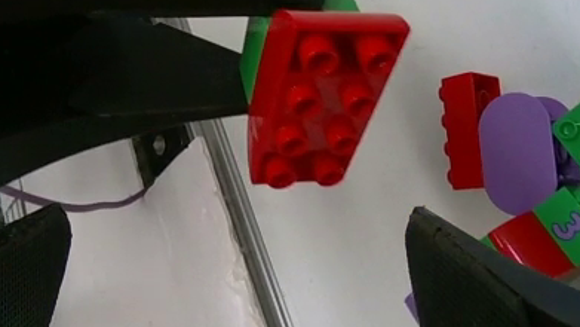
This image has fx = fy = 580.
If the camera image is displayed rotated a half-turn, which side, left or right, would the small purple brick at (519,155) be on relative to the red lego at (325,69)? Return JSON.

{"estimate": "left"}

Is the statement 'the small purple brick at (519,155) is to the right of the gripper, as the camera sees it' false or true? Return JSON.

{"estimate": "true"}

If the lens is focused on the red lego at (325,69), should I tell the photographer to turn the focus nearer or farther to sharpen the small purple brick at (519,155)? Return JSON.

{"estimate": "farther"}

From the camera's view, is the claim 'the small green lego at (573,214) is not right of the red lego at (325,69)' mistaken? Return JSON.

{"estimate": "yes"}

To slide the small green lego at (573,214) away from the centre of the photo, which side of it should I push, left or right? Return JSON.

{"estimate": "left"}

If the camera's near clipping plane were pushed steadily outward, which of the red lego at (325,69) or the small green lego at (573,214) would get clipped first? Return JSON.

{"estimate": "the red lego"}

